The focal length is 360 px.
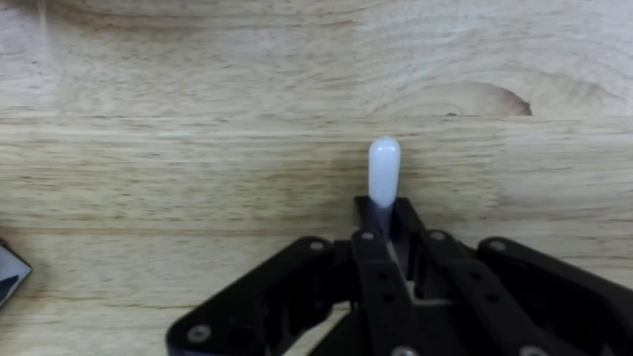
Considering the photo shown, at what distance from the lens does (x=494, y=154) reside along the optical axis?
17.4cm

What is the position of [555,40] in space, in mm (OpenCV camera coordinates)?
(107, -63, 165)

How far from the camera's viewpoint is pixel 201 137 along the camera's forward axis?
0.17 meters

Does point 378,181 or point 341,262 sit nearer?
point 341,262

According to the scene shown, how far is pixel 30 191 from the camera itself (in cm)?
17.9

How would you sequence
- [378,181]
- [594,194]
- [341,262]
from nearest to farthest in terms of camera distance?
[341,262] → [378,181] → [594,194]

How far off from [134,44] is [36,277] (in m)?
0.13

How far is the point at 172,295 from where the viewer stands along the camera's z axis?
188 mm

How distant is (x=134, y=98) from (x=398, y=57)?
12.4cm

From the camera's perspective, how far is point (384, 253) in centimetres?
11.6

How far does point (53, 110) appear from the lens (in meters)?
0.17

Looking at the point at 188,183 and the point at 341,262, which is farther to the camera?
the point at 188,183

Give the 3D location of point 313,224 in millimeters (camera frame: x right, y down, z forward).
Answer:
(-2, 22, 181)

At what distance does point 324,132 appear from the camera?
0.567 feet

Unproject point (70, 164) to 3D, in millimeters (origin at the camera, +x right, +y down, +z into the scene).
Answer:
(-120, -7, 176)

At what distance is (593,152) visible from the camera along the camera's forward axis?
0.570 feet

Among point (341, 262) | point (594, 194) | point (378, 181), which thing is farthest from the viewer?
point (594, 194)

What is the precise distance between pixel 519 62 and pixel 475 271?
0.374 ft

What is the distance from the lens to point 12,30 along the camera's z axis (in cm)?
16.5

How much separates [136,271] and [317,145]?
0.11 meters

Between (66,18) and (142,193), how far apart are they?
0.281 feet

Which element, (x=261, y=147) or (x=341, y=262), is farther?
(x=261, y=147)

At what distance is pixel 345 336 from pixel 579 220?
156 millimetres
